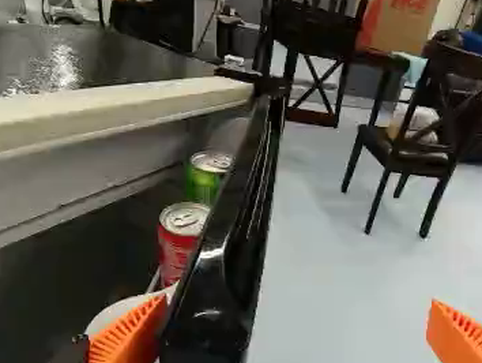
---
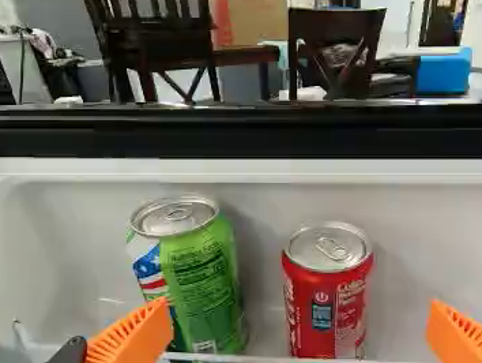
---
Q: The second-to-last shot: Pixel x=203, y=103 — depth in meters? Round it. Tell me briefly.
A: Its depth is about 0.4 m.
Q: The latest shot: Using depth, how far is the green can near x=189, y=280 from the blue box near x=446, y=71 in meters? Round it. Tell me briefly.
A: approx 3.9 m
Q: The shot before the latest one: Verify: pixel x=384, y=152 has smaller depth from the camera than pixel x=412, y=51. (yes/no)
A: yes
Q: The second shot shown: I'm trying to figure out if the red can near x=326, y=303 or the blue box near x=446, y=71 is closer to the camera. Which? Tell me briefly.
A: It's the red can.
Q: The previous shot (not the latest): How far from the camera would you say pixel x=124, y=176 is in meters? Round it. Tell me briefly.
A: It's roughly 0.5 m from the lens.
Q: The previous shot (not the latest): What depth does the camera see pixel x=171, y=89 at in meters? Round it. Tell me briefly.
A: Roughly 0.4 m.
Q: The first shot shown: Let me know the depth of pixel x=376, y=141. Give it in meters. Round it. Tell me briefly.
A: It's 1.7 m away.
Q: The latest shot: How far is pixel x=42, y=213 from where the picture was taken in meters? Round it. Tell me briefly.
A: Its depth is about 0.3 m.
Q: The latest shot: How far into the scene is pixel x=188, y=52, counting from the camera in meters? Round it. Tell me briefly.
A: The depth is 1.9 m.
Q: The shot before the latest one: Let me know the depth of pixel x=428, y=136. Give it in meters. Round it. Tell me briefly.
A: 1.5 m.
